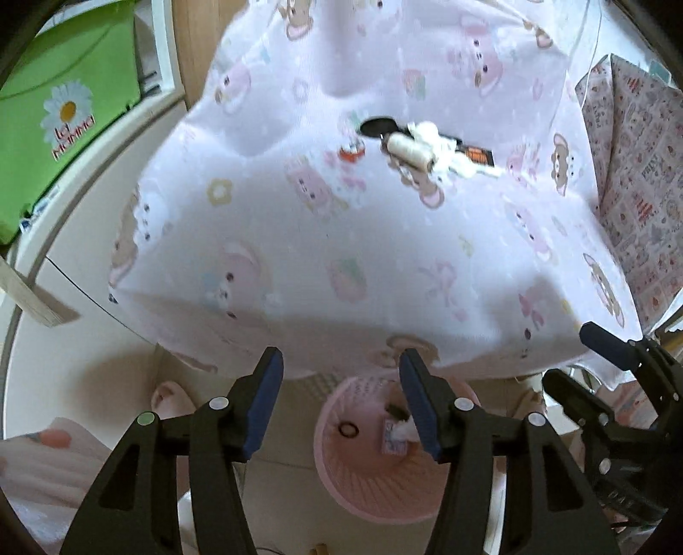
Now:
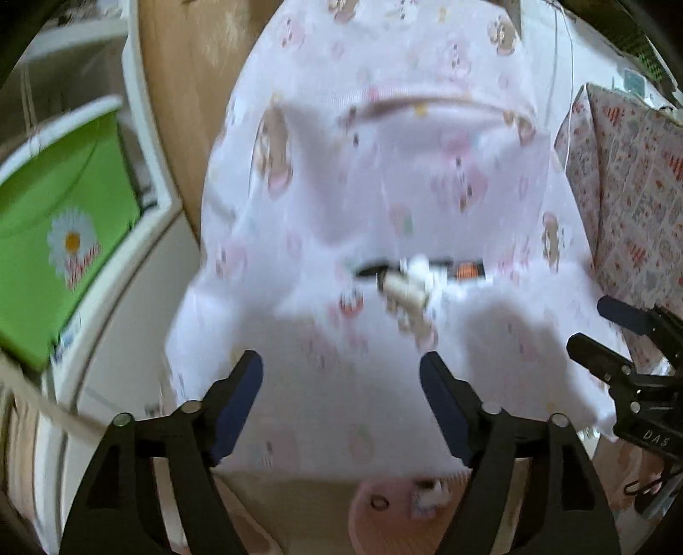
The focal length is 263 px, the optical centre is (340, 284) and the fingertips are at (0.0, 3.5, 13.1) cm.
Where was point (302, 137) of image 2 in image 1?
out of view
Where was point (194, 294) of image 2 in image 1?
[184, 124]
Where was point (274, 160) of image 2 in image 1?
[296, 12]
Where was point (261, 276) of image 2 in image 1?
[261, 107]
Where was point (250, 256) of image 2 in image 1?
[255, 79]
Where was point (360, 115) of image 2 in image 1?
out of view
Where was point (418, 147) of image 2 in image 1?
[439, 23]
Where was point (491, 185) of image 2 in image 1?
[506, 74]
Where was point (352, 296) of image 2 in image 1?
[353, 145]
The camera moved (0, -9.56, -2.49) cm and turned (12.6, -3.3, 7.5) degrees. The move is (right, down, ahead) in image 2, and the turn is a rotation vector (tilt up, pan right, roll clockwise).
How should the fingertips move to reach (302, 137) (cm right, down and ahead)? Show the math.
Match in image 1: out of view, so can't triangulate
Depth by eye ≈ 20.5 cm
Right of the camera ≈ -3.3 cm
Down from the camera ≈ -13.0 cm
Offset = (right, down, depth) − fingertips = (-3.3, -13.0, 20.5) − (0.0, 3.5, 13.1) = (-3.3, -16.5, 7.4) cm
Is that point where the fingertips would close? no
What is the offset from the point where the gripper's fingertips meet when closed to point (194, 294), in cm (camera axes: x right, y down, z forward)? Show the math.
Match in image 1: (184, 124)
Lens distortion: too large to triangulate
Depth by eye ≈ 24.1 cm
Right of the camera ≈ -15.0 cm
Down from the camera ≈ 1.0 cm
Offset = (right, down, depth) − fingertips = (-15.0, 1.0, 24.1) − (0.0, 3.5, 13.1) = (-15.0, -2.5, 11.0) cm
Is that point where the fingertips would close? no
